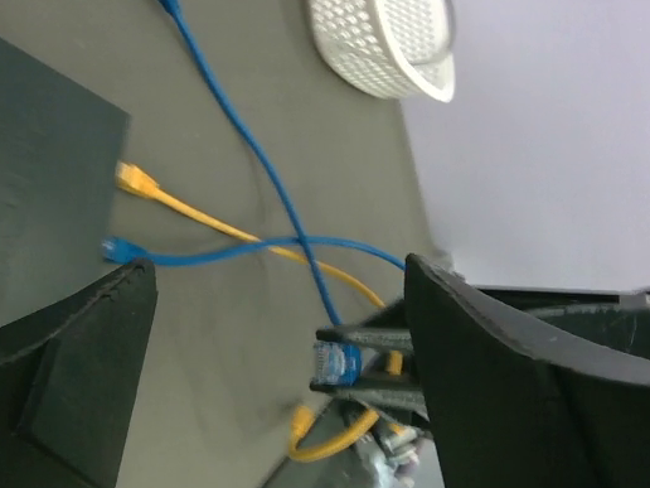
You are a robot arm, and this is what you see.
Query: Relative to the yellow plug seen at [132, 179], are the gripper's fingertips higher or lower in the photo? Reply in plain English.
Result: In the photo, the gripper's fingertips appear lower than the yellow plug seen at [132, 179].
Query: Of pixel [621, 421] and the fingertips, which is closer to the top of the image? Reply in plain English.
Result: The fingertips are closer to the top edge than pixel [621, 421].
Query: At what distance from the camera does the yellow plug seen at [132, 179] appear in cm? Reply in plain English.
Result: About 27.8 centimeters.
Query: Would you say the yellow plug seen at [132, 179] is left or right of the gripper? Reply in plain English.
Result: Left.
